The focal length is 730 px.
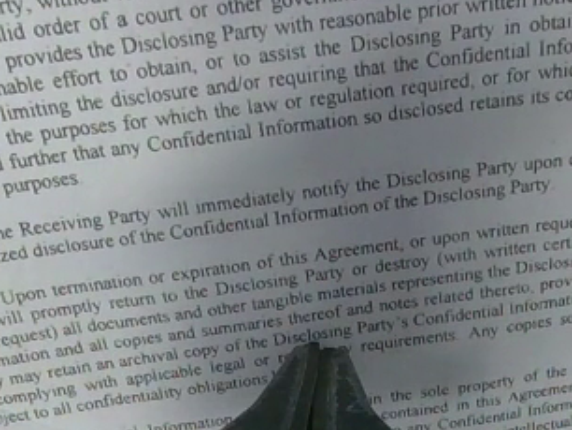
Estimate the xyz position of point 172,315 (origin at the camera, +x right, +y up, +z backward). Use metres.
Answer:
(-0.022, -0.020, -0.145)

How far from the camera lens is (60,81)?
0.131m

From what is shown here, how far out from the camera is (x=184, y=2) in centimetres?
12.7

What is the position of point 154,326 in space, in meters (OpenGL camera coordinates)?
(-0.026, -0.022, -0.146)

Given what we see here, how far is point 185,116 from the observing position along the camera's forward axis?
0.133 meters

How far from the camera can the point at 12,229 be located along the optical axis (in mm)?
139

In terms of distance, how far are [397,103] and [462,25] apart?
18 mm

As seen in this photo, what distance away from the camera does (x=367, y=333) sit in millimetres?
147

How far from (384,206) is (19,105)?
67 millimetres

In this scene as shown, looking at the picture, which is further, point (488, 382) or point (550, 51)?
point (488, 382)

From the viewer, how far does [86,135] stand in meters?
0.134

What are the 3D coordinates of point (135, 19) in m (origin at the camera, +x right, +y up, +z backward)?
(-0.025, 0.032, -0.128)

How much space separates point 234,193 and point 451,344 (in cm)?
5.4

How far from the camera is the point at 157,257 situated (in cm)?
14.1

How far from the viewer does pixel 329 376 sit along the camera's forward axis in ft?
0.398

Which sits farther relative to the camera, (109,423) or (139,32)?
(109,423)

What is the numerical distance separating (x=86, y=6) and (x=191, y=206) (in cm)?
3.8

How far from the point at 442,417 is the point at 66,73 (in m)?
0.101

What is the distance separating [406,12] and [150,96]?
47 mm

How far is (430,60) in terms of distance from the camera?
0.428 ft
